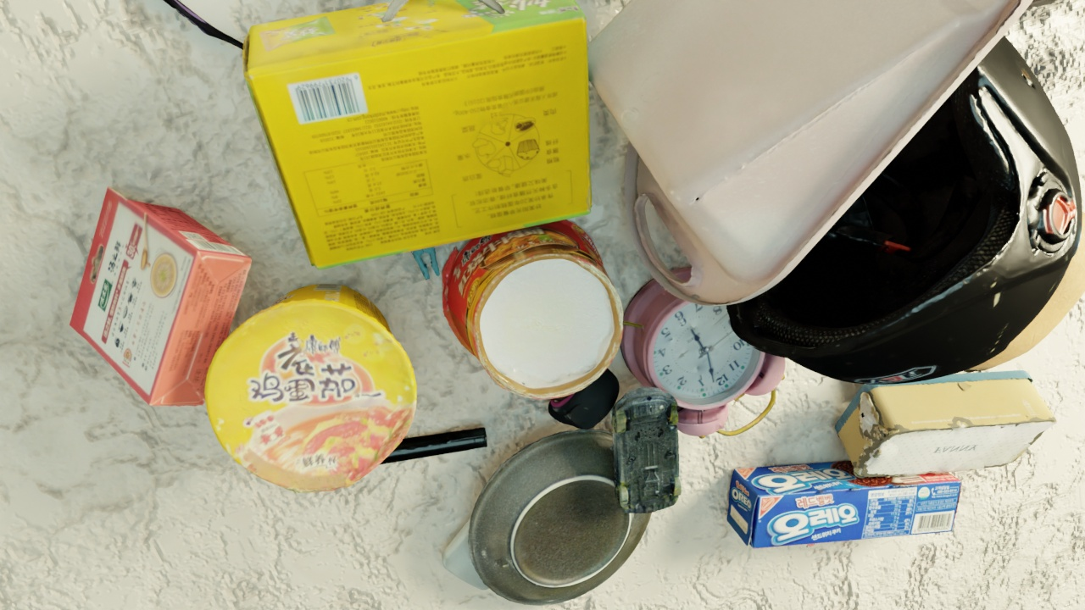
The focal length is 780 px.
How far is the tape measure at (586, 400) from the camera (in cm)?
64.6
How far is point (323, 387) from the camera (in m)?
0.519
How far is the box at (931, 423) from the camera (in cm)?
70.3
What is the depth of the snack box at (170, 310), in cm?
55.1
